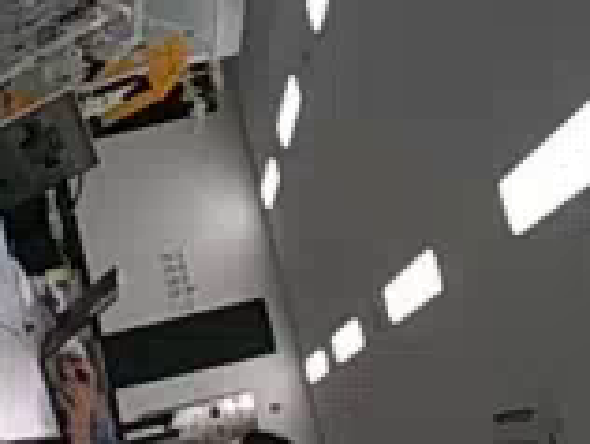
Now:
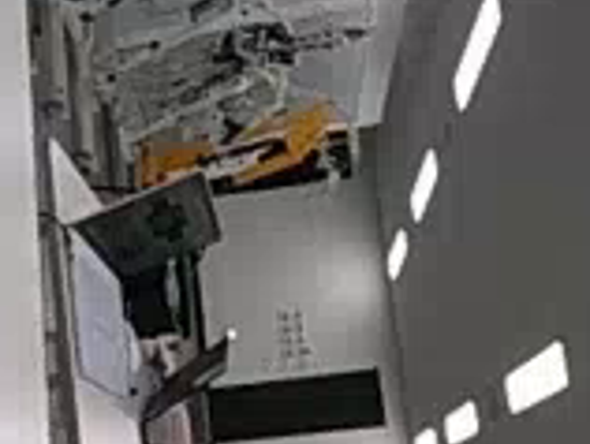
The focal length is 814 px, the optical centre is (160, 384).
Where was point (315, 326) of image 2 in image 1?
[198, 262]
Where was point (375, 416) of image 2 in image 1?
[266, 344]
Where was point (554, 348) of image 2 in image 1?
[426, 256]
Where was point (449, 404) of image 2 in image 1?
[334, 324]
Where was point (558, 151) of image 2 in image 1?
[411, 63]
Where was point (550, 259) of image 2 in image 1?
[414, 170]
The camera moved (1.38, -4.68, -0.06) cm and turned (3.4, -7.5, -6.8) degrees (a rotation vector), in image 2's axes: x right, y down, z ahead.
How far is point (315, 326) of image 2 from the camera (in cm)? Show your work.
Match in image 1: (198, 262)
Lens distortion: small
With the camera's turn undone = (198, 262) rotated by (-3.4, 7.5, 6.8) degrees = (317, 321)
Shift in y = 321 - 326 = -5 px, too small to triangulate
Depth ≈ 687.7 cm
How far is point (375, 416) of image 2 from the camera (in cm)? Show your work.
Match in image 1: (266, 344)
Lens distortion: small
With the camera's turn undone = (266, 344) rotated by (-3.4, 7.5, 6.8) degrees = (378, 411)
Shift in y = 411 - 416 = -5 px, too small to triangulate
Depth ≈ 672.7 cm
